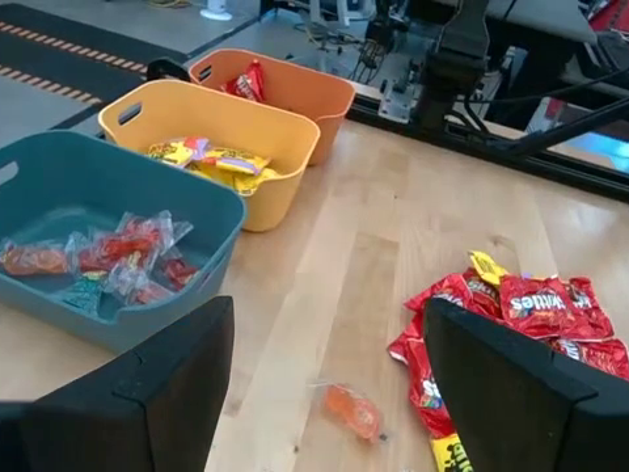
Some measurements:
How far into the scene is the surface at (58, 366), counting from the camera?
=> 284 mm
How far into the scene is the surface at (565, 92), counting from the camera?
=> 983 mm
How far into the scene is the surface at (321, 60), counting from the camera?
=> 3526 mm
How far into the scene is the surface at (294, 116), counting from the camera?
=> 476 mm
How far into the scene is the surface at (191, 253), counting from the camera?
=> 379 mm
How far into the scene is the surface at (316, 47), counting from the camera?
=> 3773 mm
